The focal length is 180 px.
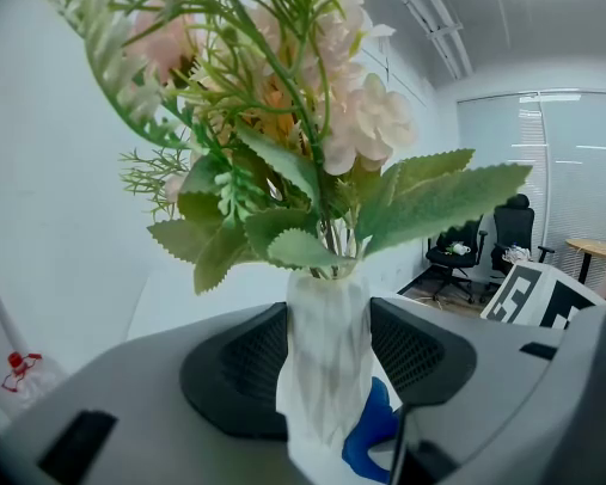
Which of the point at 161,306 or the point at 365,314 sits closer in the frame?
the point at 365,314

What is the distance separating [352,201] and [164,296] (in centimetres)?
62.1

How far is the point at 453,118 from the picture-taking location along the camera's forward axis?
4.624 feet

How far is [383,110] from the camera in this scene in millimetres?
60

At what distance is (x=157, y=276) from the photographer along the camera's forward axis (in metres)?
0.581

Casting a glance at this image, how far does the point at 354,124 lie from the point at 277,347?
0.107 meters

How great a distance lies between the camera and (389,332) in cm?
7.5

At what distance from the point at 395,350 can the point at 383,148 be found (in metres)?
0.090

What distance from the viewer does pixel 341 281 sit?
3.54 inches

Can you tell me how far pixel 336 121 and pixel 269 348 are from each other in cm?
10.1

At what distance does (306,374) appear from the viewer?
3.78 inches

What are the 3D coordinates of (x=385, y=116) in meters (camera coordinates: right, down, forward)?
(0.035, -0.053, 0.061)

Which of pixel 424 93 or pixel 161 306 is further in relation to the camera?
pixel 424 93

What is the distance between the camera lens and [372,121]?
0.060 metres

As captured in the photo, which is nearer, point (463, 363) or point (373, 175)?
point (463, 363)

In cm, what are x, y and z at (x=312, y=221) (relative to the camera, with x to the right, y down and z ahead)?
(0.4, -0.9, 7.8)

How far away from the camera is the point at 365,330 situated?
91 millimetres

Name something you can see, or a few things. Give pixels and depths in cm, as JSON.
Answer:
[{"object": "vase", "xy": [324, 307], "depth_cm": 9.0}]
